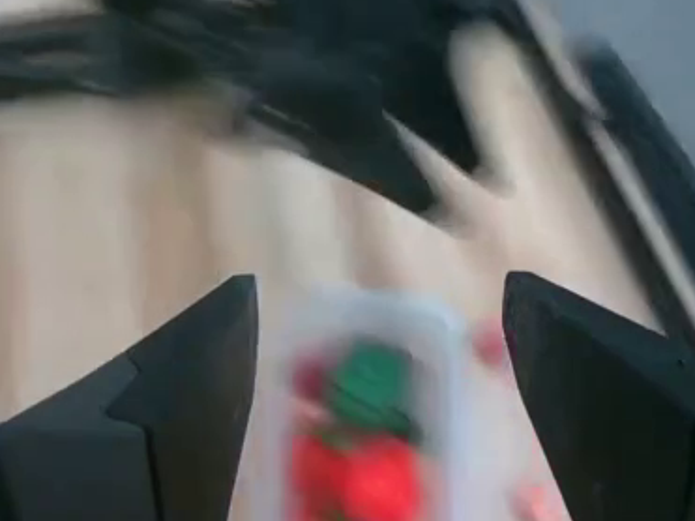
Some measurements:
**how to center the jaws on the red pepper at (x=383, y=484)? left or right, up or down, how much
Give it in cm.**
2.5 cm right, then 23.9 cm down

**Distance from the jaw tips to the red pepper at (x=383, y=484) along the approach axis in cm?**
18.4 cm

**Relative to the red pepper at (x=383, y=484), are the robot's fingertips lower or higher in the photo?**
higher

